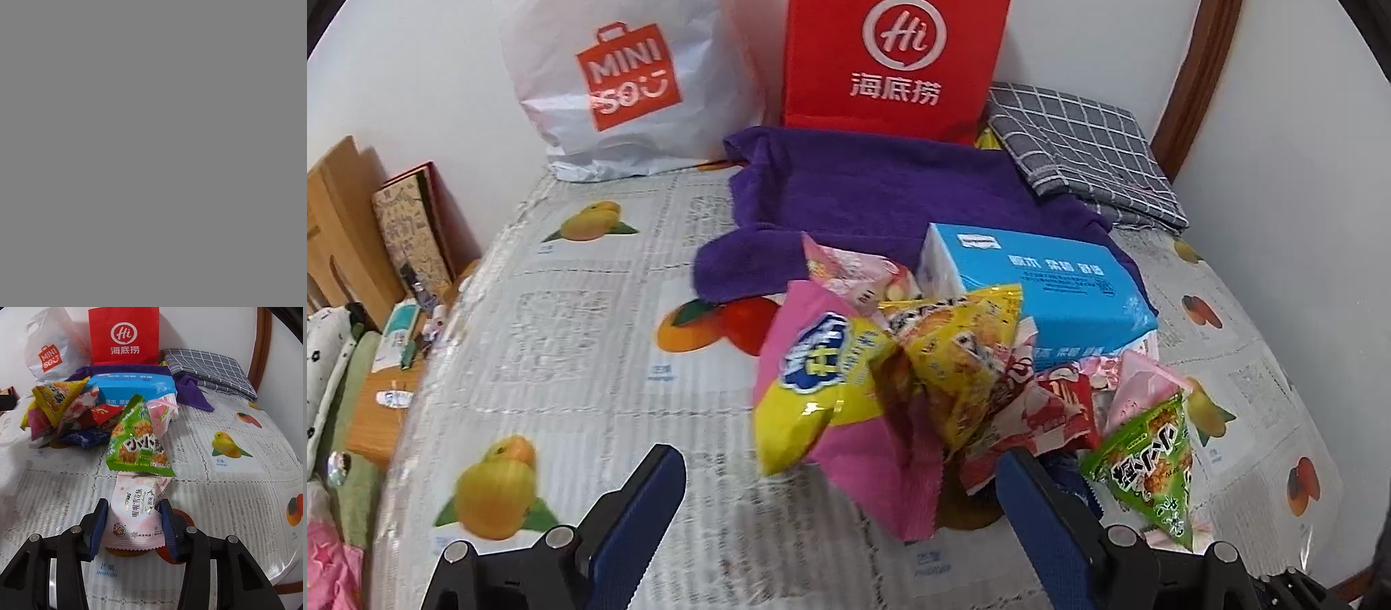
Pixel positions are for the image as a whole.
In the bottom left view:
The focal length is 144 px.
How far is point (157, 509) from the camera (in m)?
0.108
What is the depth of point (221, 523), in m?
0.117
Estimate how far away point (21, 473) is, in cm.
15.6
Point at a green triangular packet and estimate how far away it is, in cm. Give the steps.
Location: (138, 444)
Endpoints: (107, 455), (155, 435)
Span in pixels = √((155 - 107)² + (455 - 435)²) = 52 px
Physical span ≈ 4.8 cm
Distance from the camera = focal length · physical span / span in pixels = 144 · 4.8 / 52 = 13.3 cm
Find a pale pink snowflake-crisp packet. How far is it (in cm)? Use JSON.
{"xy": [138, 512], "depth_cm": 10.4}
